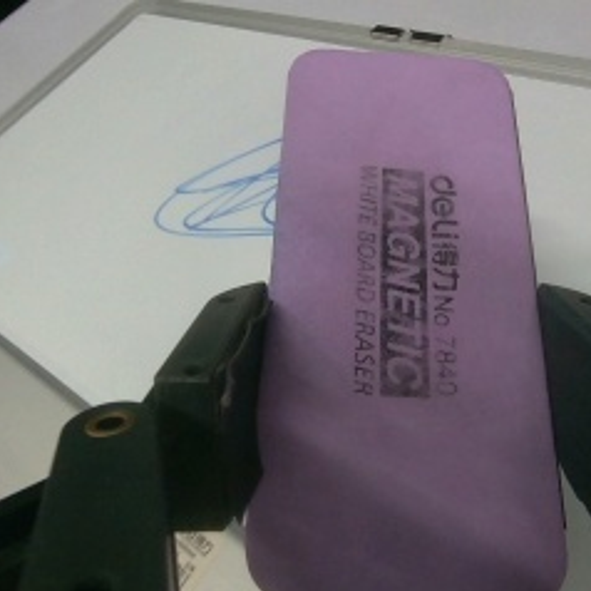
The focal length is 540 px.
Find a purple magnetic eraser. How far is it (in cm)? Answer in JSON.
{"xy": [403, 505], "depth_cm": 8.2}
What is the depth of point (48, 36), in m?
0.441
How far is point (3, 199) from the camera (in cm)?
31.6
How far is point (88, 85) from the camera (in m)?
0.360
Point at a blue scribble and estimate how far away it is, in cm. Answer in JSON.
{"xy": [217, 204], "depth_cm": 26.6}
